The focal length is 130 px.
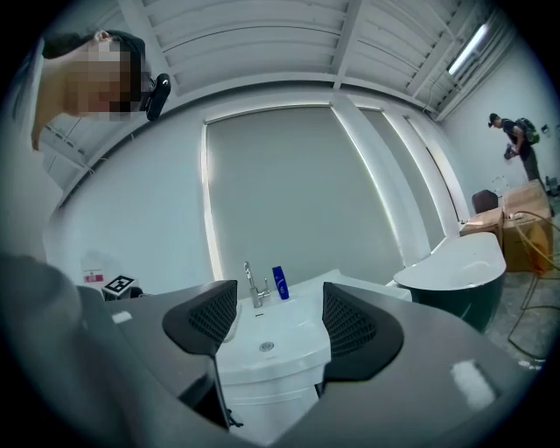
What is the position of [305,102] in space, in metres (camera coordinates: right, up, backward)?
(0.301, 1.423, -1.258)

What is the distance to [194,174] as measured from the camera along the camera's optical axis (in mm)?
873

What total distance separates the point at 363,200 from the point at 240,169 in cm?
109.2

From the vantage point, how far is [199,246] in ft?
2.52

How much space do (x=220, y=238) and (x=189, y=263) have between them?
0.28 m

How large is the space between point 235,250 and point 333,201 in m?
0.84

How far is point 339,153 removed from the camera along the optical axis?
113.8 centimetres

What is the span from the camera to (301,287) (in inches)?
28.13

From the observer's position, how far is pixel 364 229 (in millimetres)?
975

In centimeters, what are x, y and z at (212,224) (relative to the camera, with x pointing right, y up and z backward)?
(-51.1, -2.5, -92.0)

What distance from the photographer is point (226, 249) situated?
0.89 meters

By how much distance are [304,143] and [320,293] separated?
1.24m

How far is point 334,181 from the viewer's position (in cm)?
105.9

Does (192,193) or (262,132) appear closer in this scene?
(192,193)

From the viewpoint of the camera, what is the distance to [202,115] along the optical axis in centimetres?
106.7

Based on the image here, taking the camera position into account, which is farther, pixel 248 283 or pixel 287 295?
pixel 248 283

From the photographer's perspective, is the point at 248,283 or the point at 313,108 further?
the point at 313,108

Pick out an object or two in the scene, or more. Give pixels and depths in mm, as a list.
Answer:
- sink [272, 337]: 463 mm
